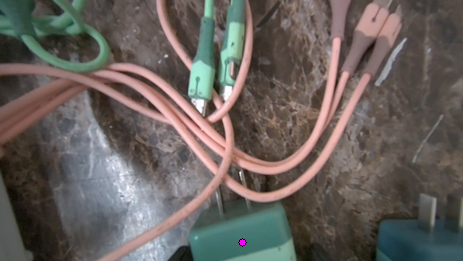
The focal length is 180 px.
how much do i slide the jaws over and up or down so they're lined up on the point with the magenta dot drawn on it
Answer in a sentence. I'd say 0.2cm left and 2.6cm up.
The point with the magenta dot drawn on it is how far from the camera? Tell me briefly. 7.1cm.
